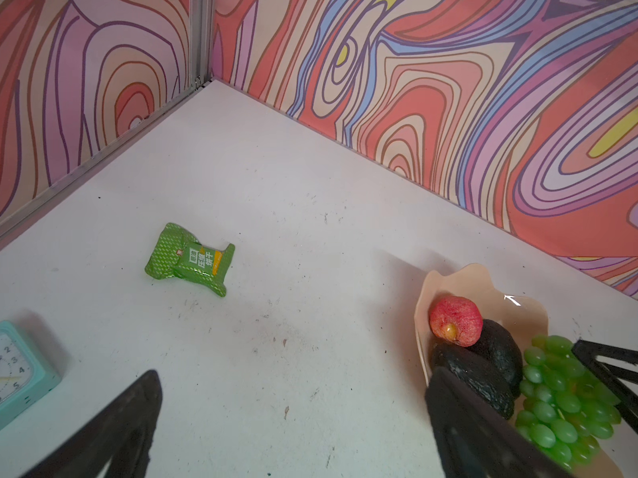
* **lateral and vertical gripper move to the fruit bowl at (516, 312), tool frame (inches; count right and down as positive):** 13.0, 7.1
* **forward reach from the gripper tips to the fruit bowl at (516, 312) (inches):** 9.2
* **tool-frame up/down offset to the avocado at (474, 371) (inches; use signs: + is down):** 6.9
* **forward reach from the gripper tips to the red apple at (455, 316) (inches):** 7.7
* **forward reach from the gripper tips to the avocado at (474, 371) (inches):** 5.5
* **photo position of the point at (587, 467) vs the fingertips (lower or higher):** lower
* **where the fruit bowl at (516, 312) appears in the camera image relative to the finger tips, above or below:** above
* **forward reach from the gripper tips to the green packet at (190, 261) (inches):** 7.9
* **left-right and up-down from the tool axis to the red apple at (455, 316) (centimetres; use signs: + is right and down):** 21.0, 14.8
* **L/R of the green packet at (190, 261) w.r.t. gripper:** left
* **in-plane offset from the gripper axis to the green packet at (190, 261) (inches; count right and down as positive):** -4.4, 2.9
